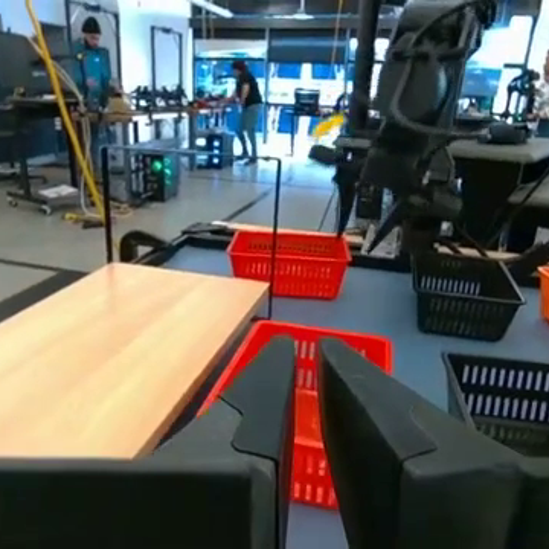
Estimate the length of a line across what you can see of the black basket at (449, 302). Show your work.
Real size ≈ 11.2 cm
Edge pixels: (415, 292), (523, 302)
Size in pixels = √((523 − 415)² + (302 − 292)²) = 108 px
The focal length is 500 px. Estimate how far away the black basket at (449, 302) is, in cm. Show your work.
Depth = focal length × real size ÷ size in pixels = 500 × 11.2 ÷ 108 = 51.9 cm
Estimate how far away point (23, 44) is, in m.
4.614
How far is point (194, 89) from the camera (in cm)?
454.9
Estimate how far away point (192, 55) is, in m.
4.569
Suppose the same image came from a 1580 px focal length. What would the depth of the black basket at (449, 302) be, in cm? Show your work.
Depth = focal length × real size ÷ size in pixels = 1580 × 11.2 ÷ 108 = 163.9 cm
